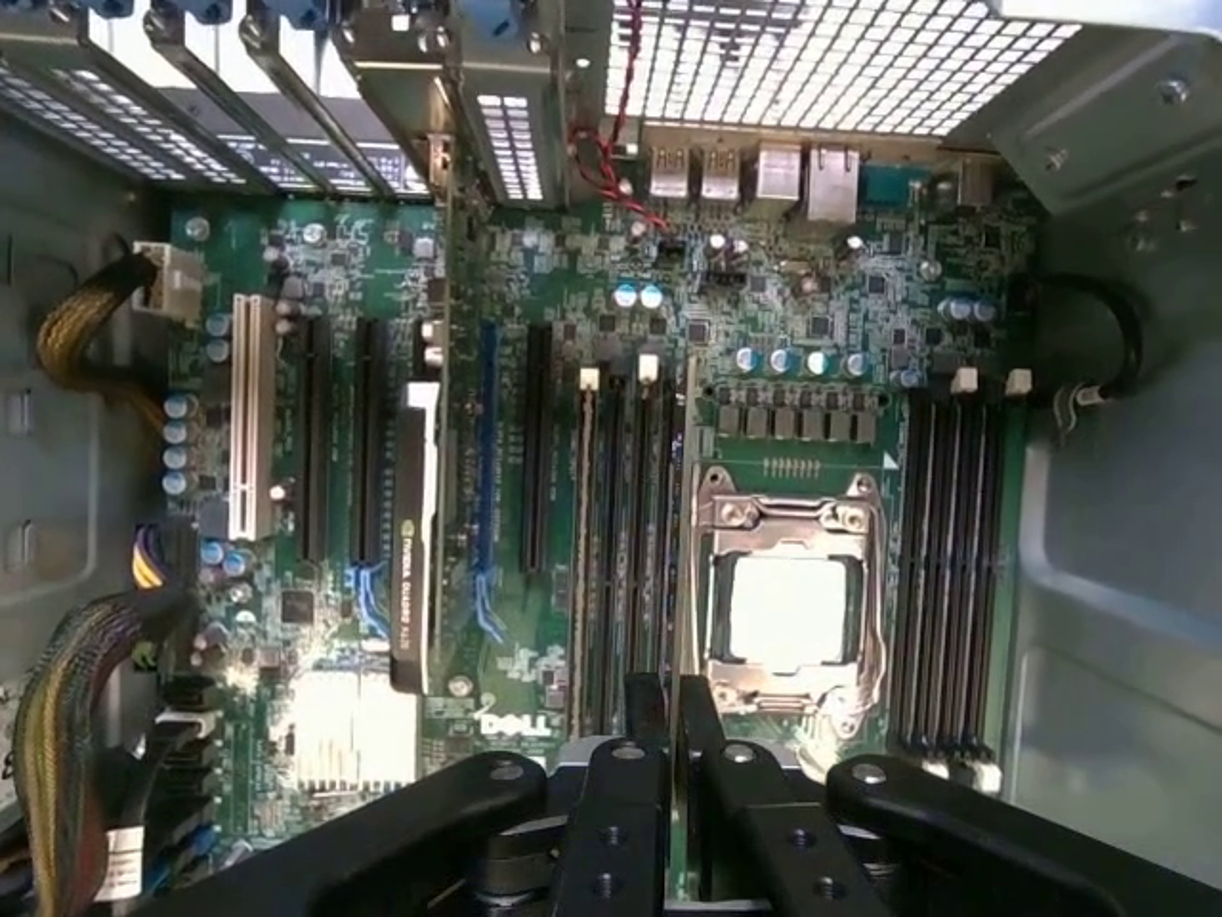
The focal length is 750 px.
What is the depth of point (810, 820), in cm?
8.8
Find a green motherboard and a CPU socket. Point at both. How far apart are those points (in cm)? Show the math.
Green motherboard: pixel (621, 363), depth ≈ 25.9 cm
CPU socket: pixel (787, 564), depth ≈ 28.0 cm
Gap in the image plane ≈ 9.5 cm
Depth gap = 28.0 - 25.9 = 2.1 cm
Straight-line distance = √(gap in the image plane² + depth gap²) = √(9.5² + 2.1²) = 9.7 cm
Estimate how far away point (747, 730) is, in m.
0.286
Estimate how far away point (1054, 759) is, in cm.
26.6
